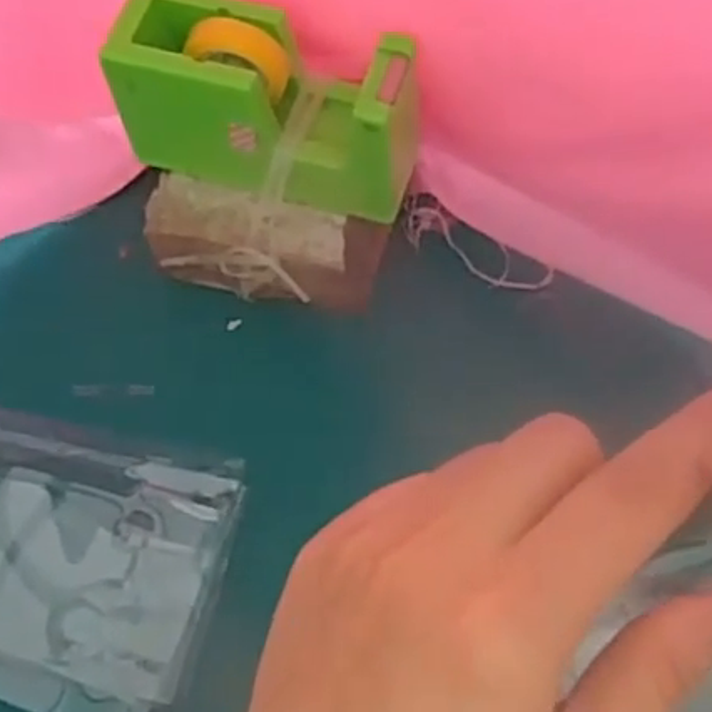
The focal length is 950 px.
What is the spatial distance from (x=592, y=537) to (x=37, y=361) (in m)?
0.364

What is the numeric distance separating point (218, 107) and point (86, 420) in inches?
6.59

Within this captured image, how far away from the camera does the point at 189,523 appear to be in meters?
0.429

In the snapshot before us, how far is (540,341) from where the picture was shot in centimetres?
48.9

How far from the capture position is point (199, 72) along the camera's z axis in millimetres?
392

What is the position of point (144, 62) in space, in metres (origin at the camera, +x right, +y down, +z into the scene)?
(-0.088, -0.123, 0.395)

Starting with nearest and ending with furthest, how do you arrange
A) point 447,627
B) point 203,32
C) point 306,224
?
point 447,627
point 203,32
point 306,224

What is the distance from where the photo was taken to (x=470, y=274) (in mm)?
488

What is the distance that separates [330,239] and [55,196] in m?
0.166

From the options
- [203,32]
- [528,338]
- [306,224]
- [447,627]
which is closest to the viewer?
[447,627]

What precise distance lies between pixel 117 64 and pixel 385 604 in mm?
296

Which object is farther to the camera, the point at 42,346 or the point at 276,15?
the point at 42,346

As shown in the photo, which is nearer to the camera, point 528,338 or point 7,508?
point 7,508

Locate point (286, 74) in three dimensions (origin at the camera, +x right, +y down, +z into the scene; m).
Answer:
(-0.030, -0.123, 0.409)

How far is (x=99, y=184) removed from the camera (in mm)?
512

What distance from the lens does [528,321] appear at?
488 mm

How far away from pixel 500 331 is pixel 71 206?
9.38 inches

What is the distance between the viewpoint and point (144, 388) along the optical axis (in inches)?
18.73

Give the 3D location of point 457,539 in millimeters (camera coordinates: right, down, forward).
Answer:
(20, 35, 182)

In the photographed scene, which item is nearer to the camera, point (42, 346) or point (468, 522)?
point (468, 522)

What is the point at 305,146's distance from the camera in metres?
0.417

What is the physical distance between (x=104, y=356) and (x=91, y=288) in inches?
1.58

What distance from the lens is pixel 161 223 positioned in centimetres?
45.1
